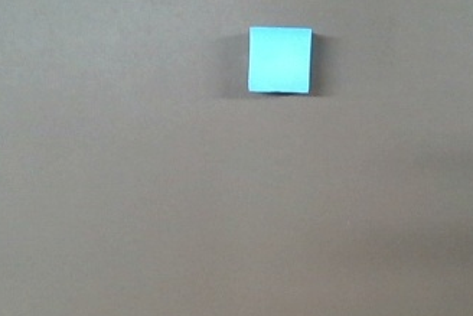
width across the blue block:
5.8 centimetres
